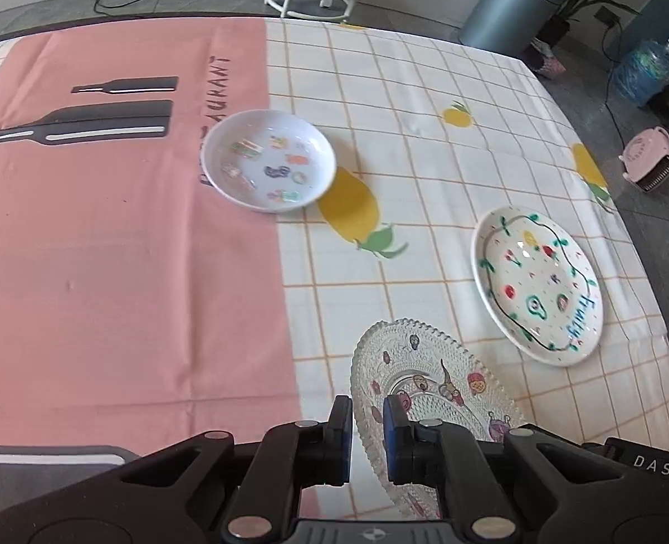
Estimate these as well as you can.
What's the distance to point column 556, row 319 from the camera position?
about 30.2 cm
For this image, determine the depth of point column 309, row 408.
about 22.8 cm
Which lies at a shorter distance from the camera: point column 659, row 163 or point column 404, row 354?
point column 404, row 354
Estimate the distance between the camera and point column 362, row 33.
about 43.3 cm
Distance between point column 247, row 359 and point column 556, row 319 please
about 24.1 cm
Is the gap between the camera and point column 482, row 280 smaller than 10 cm? True or false?
false
